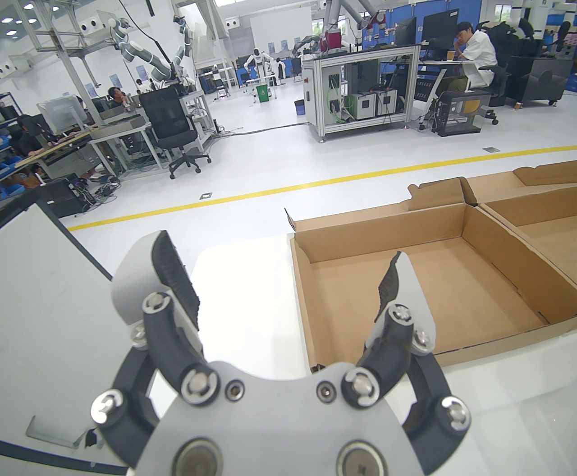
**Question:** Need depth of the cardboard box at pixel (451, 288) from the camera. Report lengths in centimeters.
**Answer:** 31.5 centimeters

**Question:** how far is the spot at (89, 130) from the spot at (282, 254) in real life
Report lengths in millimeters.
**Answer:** 4279 millimeters

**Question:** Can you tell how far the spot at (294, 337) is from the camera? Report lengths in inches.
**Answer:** 12.3 inches

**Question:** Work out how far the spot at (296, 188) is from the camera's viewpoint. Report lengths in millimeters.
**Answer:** 2124 millimeters

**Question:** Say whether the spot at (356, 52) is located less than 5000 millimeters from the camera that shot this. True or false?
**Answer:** true

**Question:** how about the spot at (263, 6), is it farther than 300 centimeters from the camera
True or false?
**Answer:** true

